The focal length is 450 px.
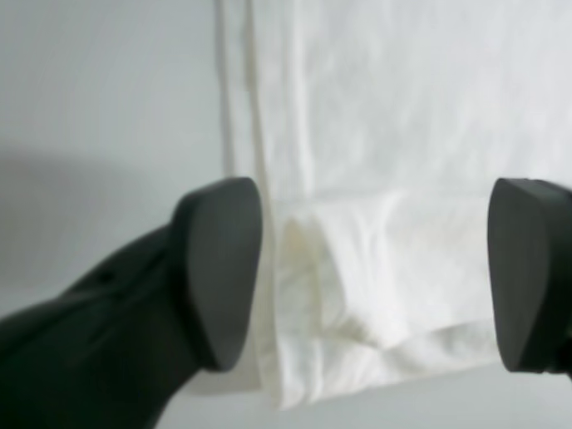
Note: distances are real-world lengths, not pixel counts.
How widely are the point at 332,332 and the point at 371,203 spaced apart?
0.186 feet

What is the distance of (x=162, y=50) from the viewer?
174 millimetres

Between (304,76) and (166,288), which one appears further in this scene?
(304,76)

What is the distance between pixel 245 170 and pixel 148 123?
0.037m

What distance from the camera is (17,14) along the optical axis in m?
0.171

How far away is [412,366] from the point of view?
0.631 feet

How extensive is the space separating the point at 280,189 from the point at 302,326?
5.7 centimetres

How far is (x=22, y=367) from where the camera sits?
6.2 centimetres

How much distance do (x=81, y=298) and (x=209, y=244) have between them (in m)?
0.024

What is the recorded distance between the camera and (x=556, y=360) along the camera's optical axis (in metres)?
0.076

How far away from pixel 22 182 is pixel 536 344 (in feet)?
0.567

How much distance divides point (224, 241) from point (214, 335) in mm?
19

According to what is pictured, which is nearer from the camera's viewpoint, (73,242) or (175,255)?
(175,255)

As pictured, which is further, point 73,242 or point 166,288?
point 73,242

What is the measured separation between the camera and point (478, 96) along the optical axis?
0.593 ft

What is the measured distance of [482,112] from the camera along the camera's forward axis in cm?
18.2

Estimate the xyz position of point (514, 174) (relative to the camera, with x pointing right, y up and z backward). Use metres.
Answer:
(0.101, 0.018, -0.186)

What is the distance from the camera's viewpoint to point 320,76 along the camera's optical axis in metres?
0.177

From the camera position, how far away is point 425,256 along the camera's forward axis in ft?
0.615

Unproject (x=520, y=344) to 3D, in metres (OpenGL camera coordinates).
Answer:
(0.044, -0.025, -0.078)

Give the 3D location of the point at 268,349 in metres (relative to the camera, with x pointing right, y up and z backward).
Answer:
(-0.006, -0.056, -0.190)
